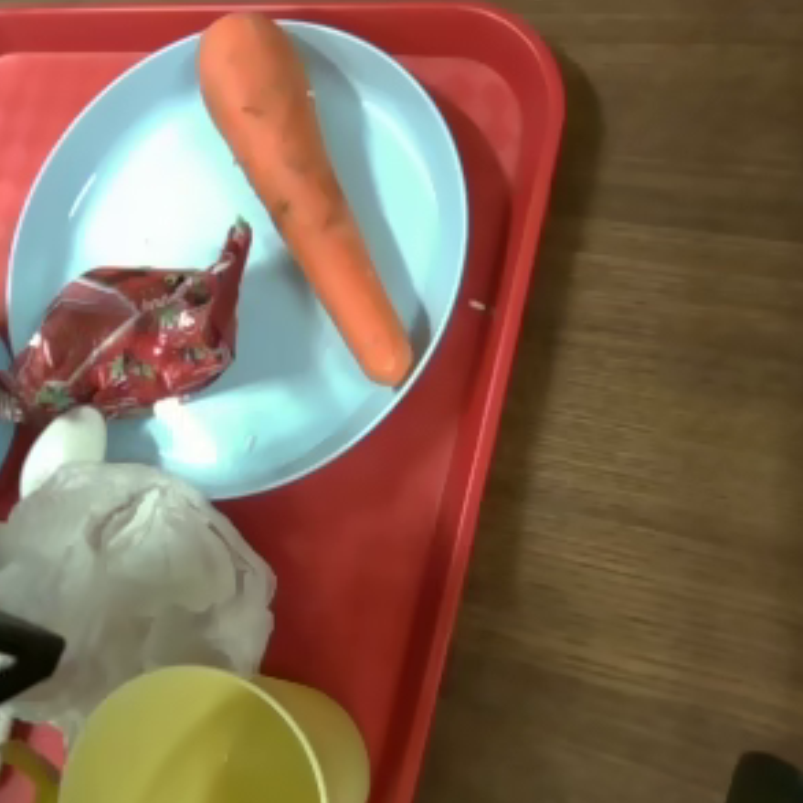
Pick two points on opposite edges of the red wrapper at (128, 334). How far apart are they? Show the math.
Physical size ≈ 5.2 cm
Opposite edges: (106, 268), (152, 403)
Apparent size = √((152 - 106)² + (403 - 268)²) = 143 px
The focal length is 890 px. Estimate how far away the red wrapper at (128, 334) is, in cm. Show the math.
Distance from the camera = focal length · physical size / apparent size = 890 · 5.2 / 143 = 32.4 cm
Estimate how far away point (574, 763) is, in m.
0.276
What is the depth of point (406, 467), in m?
0.310
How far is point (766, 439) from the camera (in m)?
0.273
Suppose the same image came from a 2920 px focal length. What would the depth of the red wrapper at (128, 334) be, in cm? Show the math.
Distance from the camera = focal length · physical size / apparent size = 2920 · 5.2 / 143 = 106.2 cm
